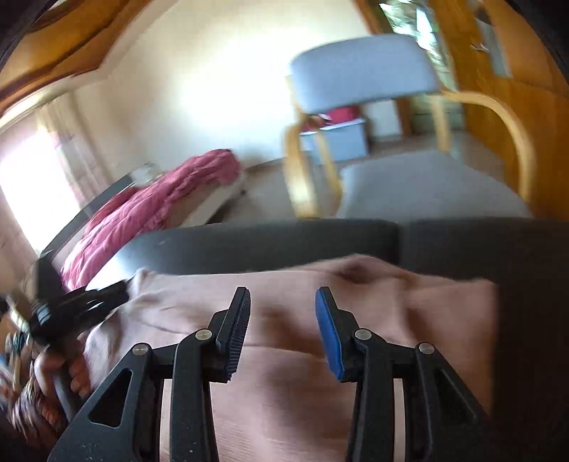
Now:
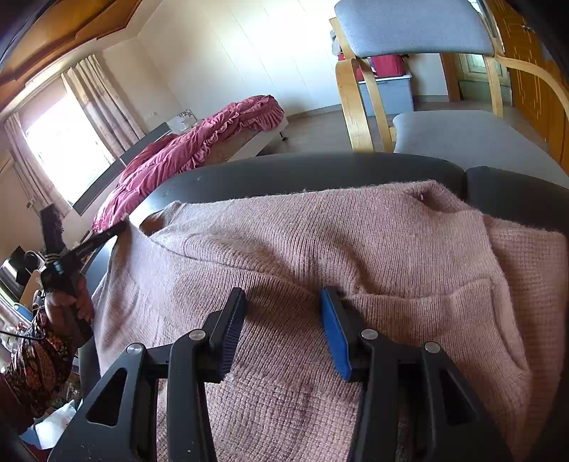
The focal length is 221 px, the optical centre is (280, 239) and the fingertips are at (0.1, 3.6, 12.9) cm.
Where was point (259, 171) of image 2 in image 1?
[214, 241]
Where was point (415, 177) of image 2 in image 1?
[350, 243]
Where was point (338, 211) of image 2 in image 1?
[275, 289]
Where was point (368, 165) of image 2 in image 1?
[309, 235]
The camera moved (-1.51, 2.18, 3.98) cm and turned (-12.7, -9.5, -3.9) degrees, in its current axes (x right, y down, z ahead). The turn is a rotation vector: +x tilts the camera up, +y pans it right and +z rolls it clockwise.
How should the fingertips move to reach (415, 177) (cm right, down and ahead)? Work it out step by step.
In image 1: (350, 243)
Lens distortion: too large to triangulate
Estimated depth ≈ 19.1 cm
Right of the camera ≈ 13.9 cm
Down from the camera ≈ -6.4 cm
Offset = (right, down, depth) - fingertips = (13.9, -6.4, 19.1) - (0.1, 3.6, 12.9) = (13.8, -10.0, 6.2) cm
Would closing now pinch that exact spot? no
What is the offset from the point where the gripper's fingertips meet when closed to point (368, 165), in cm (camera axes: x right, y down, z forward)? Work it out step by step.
In image 1: (309, 235)
Lens distortion: too large to triangulate
Estimated depth ≈ 23.6 cm
Right of the camera ≈ 10.4 cm
Down from the camera ≈ -8.7 cm
Offset = (right, down, depth) - fingertips = (10.4, -8.7, 23.6) - (0.1, 3.6, 12.9) = (10.3, -12.3, 10.7) cm
Would closing now pinch that exact spot? no
